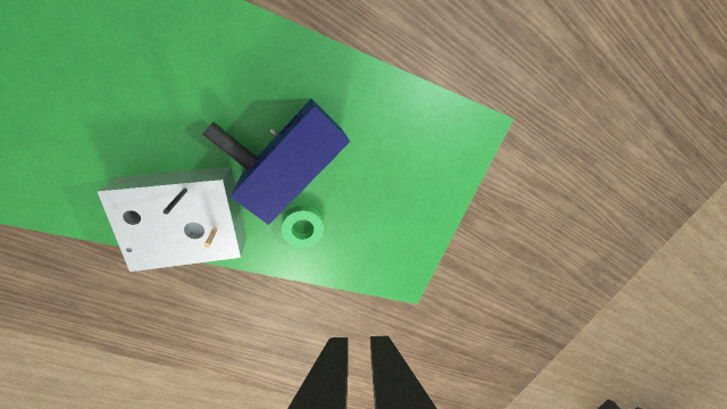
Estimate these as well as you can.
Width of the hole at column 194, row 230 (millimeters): 24
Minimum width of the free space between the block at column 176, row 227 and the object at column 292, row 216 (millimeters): 53
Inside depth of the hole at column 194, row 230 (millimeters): 13
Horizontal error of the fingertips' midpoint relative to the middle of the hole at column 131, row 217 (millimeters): 230
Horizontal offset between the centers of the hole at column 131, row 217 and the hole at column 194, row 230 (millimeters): 68
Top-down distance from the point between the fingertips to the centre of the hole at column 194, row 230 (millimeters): 180
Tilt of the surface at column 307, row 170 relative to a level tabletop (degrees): 0
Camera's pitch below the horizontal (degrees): 64
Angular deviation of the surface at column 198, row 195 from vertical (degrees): 90
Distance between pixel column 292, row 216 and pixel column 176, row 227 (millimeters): 142
